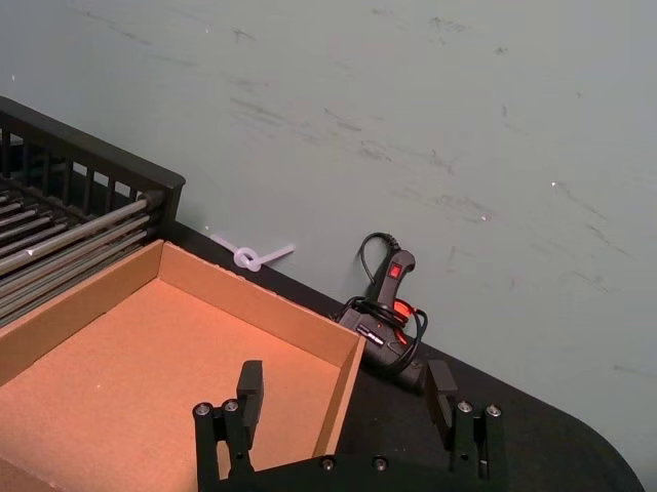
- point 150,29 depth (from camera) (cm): 40.3
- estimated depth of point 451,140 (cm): 35.5
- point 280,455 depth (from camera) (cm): 26.8
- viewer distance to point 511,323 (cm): 39.7
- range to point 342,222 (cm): 41.5
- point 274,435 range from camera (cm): 27.9
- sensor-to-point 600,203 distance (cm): 33.5
